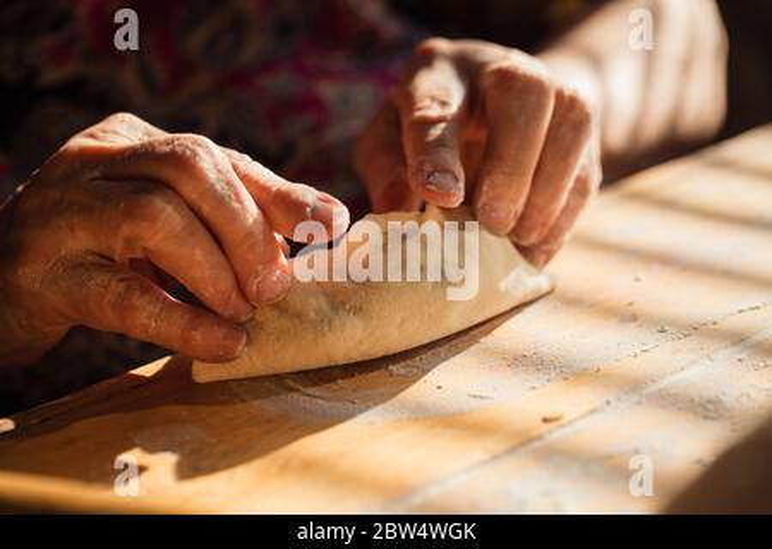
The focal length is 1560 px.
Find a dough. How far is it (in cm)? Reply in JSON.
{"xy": [381, 302], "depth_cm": 61.0}
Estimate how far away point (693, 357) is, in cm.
58.9
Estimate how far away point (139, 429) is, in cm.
56.6
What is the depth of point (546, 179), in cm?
63.9
